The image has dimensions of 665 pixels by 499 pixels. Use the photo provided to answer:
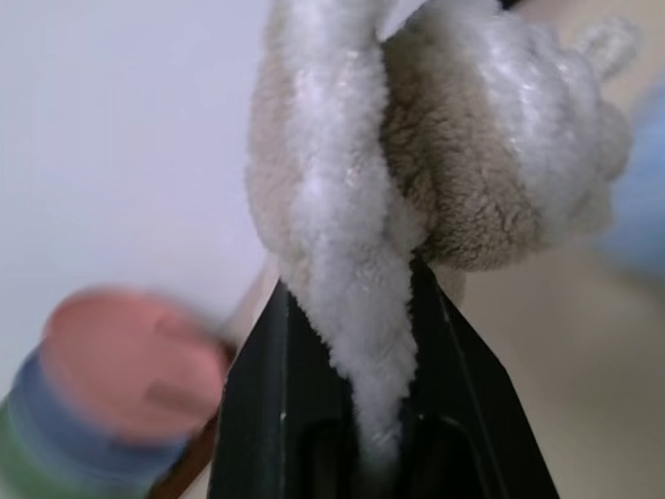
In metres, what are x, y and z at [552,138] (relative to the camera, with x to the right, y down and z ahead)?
(0.031, -0.016, 0.075)

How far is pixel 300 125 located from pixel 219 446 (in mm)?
38

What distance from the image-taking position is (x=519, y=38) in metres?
0.08

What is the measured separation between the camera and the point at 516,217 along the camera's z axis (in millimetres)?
76

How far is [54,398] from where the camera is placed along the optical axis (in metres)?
0.46

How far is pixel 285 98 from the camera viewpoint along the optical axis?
0.06 m

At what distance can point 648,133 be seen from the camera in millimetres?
204

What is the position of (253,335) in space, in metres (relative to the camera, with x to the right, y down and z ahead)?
(-0.010, 0.011, 0.066)

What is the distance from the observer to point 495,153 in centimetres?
7.4

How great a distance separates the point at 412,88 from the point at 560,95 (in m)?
0.02

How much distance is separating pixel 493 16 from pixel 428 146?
0.03 metres

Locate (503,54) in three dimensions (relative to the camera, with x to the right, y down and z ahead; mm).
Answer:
(25, -28, 76)

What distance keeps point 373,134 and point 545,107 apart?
0.03 meters

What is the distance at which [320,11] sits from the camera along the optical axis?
0.198ft

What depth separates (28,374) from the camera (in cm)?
48.1

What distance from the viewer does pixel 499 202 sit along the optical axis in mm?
75
